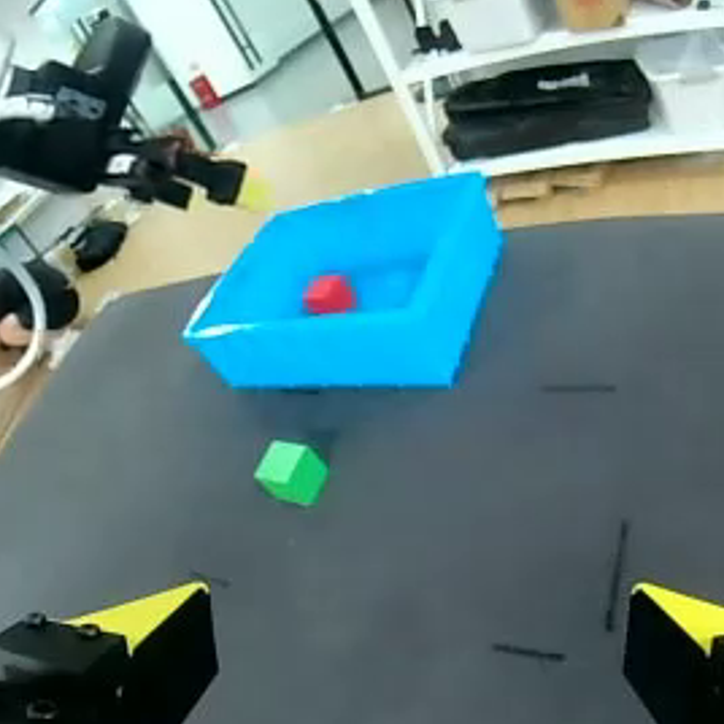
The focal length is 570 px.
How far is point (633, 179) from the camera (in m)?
1.753
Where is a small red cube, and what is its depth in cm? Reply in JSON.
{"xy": [328, 293], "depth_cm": 46.6}
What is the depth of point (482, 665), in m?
0.258
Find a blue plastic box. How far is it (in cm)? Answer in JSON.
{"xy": [411, 247], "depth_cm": 49.6}
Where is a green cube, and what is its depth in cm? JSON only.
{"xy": [293, 471], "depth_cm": 35.4}
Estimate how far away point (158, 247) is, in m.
3.041
